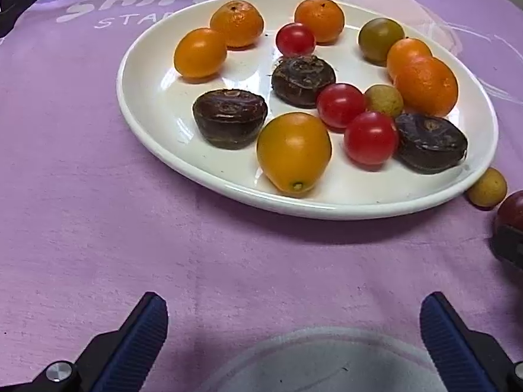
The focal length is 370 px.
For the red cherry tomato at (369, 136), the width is 3.0 centimeters.
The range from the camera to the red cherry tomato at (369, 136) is 19.1 centimeters.
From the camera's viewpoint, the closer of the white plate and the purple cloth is the purple cloth.
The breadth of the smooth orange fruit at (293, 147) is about 3.8 centimeters.
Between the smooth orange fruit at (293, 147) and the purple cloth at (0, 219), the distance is 17.3 centimeters.
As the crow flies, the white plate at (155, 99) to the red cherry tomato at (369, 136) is 13.5 centimeters.
